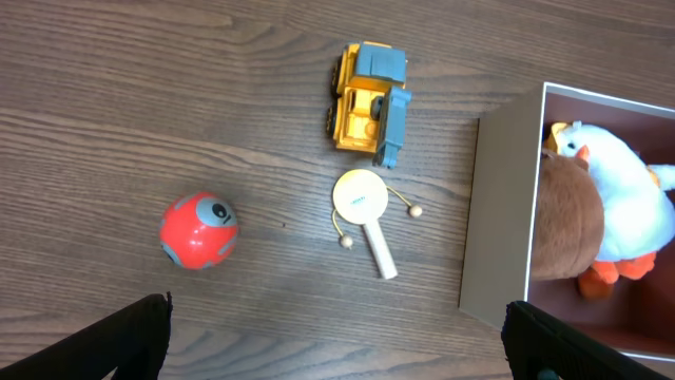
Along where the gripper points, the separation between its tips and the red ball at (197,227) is 13.8cm.
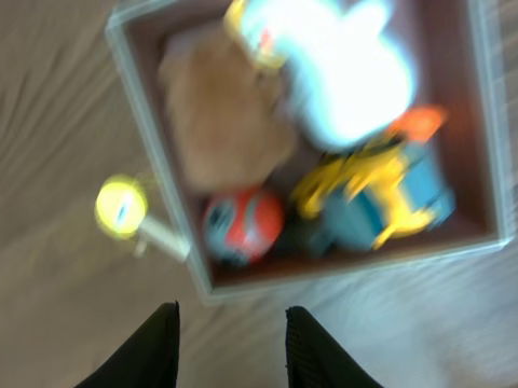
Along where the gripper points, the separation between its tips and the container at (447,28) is 21.2cm.
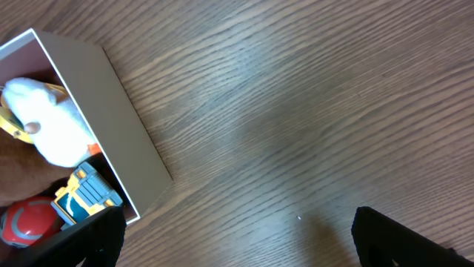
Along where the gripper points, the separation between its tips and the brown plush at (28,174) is 15.0cm.
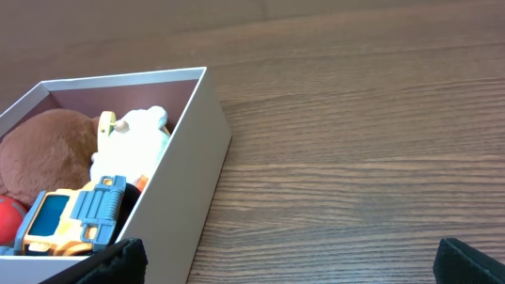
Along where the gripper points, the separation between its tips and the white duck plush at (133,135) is 17.4cm.
